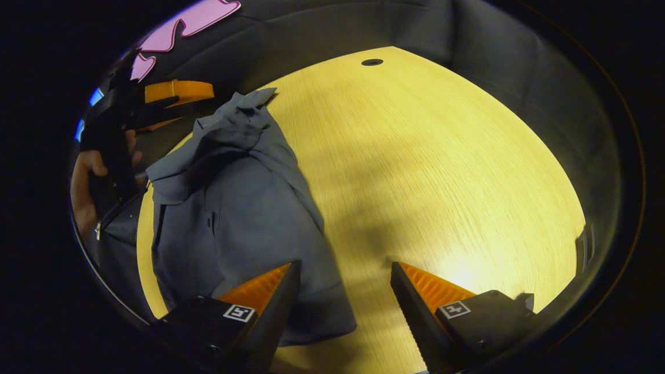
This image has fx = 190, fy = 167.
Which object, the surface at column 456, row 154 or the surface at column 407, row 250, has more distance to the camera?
the surface at column 456, row 154
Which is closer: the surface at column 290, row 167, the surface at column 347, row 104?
the surface at column 290, row 167
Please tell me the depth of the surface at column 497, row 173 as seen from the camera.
5.7 inches
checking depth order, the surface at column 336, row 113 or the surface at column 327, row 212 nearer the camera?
the surface at column 327, row 212
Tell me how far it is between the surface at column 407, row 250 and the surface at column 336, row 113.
9.8 inches
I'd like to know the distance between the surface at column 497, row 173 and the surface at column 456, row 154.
2.3 inches
